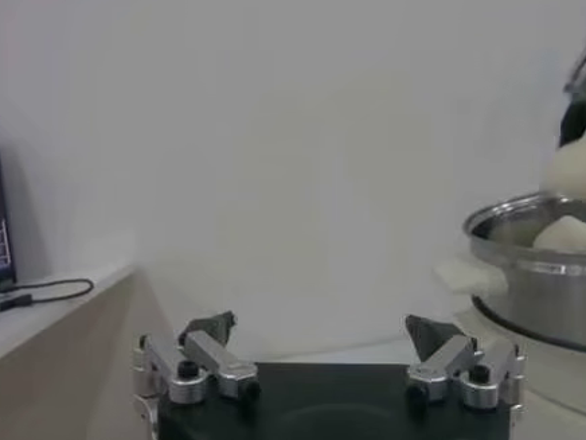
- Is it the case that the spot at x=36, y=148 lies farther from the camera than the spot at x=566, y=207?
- yes
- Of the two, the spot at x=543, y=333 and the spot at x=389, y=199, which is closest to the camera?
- The nearer one is the spot at x=543, y=333.
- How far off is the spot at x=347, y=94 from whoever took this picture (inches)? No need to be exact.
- 26 in or so.
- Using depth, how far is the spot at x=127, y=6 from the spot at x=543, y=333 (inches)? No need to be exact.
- About 27 in apart.
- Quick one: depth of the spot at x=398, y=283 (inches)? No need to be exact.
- Its depth is about 28 in.
